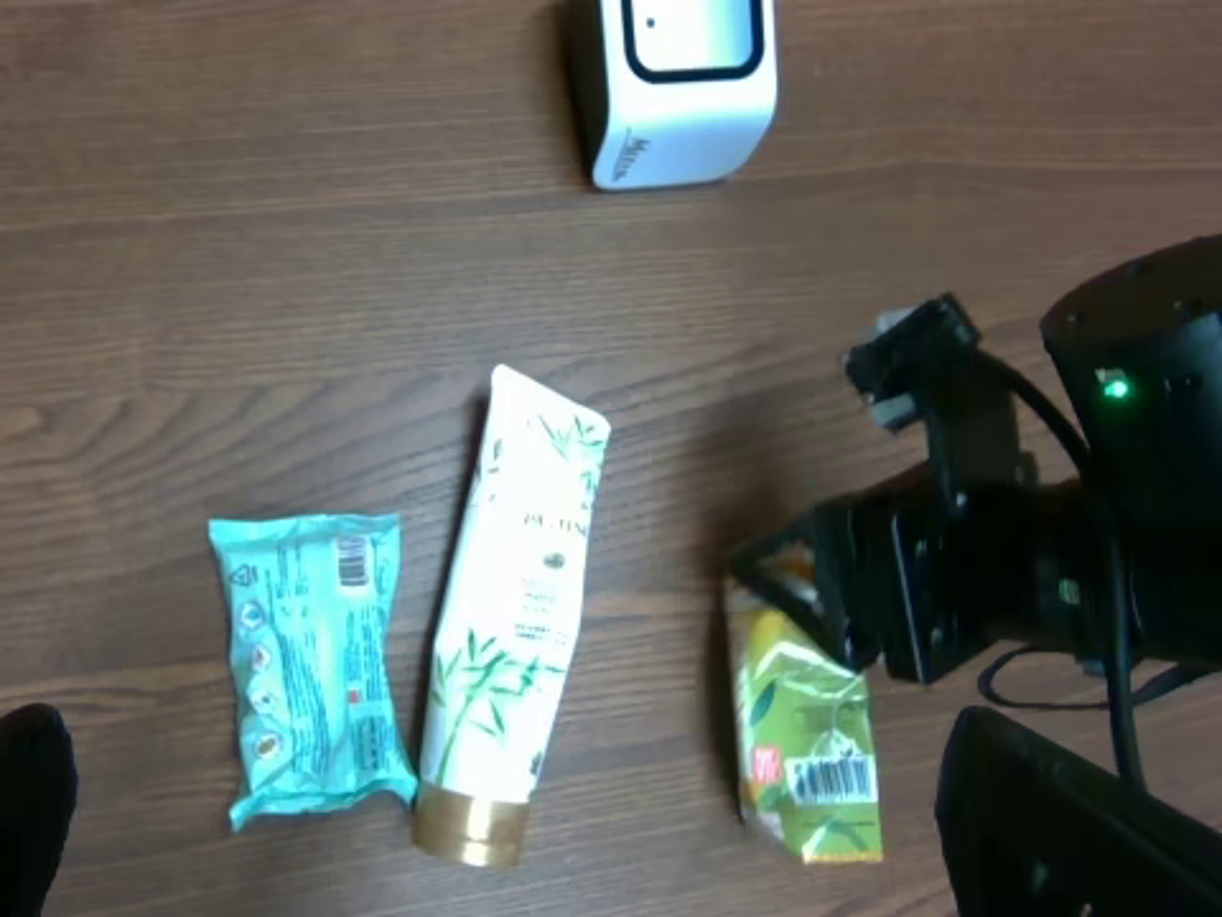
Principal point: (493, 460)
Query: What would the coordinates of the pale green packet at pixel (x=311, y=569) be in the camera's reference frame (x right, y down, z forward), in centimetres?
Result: (-8.0, 4.8, 36.5)
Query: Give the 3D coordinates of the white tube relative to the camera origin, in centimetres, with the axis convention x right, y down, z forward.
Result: (0.7, 7.1, 36.4)
